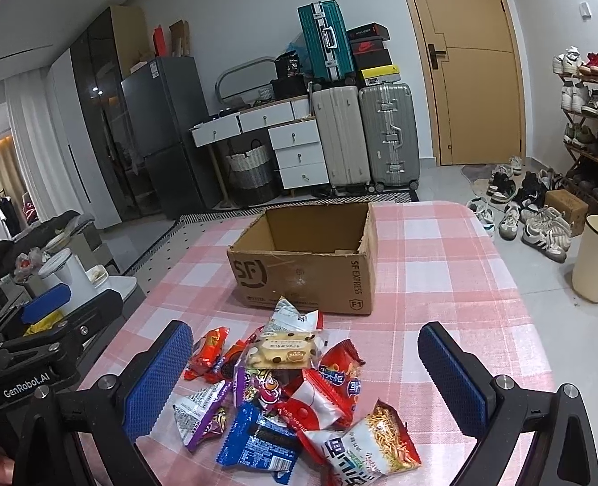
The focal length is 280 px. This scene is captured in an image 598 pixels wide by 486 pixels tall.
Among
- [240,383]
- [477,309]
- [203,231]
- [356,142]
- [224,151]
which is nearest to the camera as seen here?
[240,383]

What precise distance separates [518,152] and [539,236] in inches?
59.93

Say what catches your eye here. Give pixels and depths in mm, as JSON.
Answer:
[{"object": "open cardboard box", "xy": [306, 270], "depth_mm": 353}, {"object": "pink-checked counter", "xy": [440, 270], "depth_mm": 405}]

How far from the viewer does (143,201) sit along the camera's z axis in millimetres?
2642

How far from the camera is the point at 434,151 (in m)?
2.111

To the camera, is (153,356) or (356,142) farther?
(356,142)

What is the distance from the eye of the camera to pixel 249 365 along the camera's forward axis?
0.853 feet

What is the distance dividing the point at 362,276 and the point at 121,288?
846 millimetres

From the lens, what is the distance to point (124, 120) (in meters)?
2.109

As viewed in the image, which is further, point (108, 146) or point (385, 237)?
point (108, 146)

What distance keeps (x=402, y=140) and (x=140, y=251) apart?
7.249 ft

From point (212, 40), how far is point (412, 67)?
180.6 cm

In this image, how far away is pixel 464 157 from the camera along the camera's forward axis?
2.055m

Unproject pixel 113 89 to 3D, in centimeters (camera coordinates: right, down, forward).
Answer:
(-184.4, -153.3, 193.7)

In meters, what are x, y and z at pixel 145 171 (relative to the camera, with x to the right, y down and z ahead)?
(-1.562, -0.728, 2.409)

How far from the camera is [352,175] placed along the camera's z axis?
190.6 cm

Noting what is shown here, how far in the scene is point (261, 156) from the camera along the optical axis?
2.064 m

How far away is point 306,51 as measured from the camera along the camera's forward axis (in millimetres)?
1634
